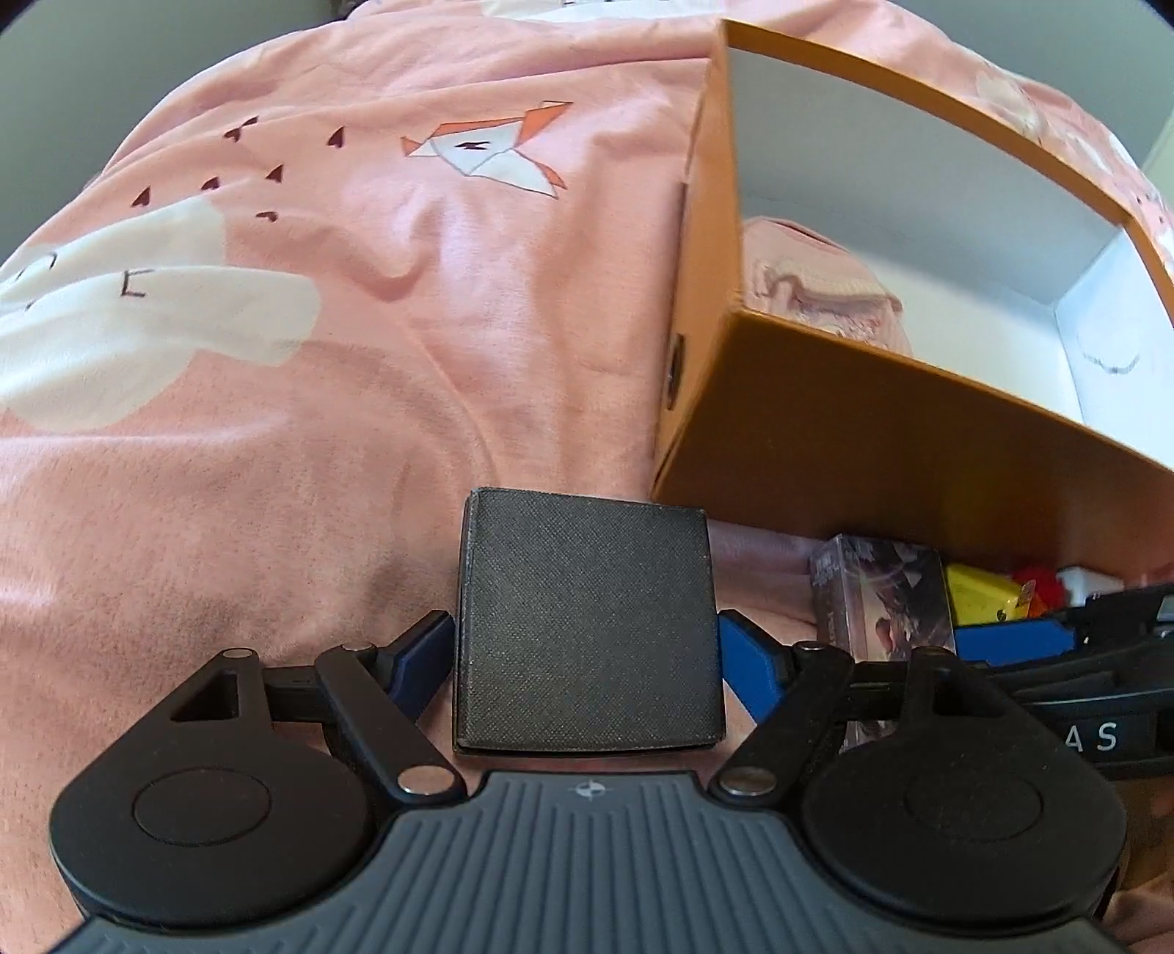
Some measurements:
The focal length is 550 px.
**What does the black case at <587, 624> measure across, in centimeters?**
6.7 cm

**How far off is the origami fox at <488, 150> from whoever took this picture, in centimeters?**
25.9 cm

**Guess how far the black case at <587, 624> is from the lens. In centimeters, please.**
13.4 cm

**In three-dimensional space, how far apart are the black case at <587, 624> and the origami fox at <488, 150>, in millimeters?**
262 mm

